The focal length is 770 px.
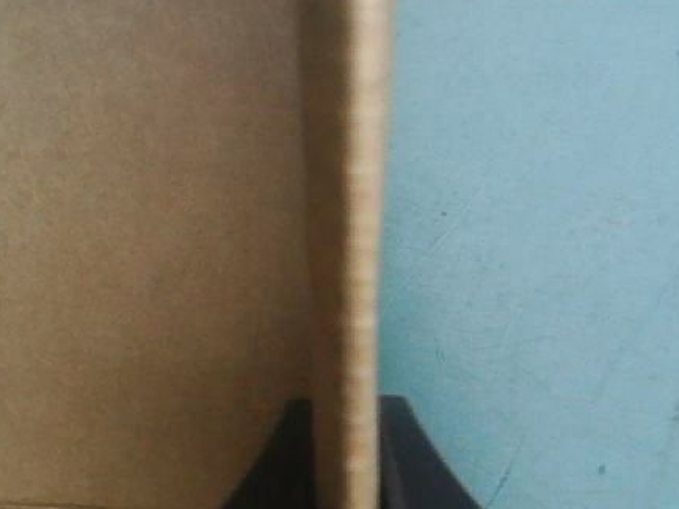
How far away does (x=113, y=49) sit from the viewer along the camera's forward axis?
0.498 ft

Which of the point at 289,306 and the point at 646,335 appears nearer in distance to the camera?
the point at 289,306

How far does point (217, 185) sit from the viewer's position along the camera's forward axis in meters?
0.157

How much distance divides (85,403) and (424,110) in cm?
19.8

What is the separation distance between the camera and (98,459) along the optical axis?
0.171m

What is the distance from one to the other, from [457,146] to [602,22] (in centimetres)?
8.0

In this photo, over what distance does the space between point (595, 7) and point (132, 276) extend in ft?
0.801

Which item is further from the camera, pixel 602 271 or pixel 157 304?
pixel 602 271

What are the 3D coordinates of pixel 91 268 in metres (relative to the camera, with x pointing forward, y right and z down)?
(0.162, -0.052, 0.003)

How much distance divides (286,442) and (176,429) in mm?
74

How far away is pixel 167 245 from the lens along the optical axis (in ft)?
0.526

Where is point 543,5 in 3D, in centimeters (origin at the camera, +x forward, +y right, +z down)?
(32.3, 8.4, -10.4)

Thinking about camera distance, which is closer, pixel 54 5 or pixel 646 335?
pixel 54 5

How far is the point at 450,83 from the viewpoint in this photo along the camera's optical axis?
1.051ft

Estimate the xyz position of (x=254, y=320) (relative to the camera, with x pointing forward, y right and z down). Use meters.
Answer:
(0.163, -0.018, 0.014)

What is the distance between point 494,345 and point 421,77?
0.373 ft

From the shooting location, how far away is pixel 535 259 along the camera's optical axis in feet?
1.020

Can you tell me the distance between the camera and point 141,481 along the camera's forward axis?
172mm

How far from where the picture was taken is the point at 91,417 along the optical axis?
16.9 cm

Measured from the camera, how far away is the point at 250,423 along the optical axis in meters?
0.169

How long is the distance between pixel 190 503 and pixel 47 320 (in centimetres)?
5.1
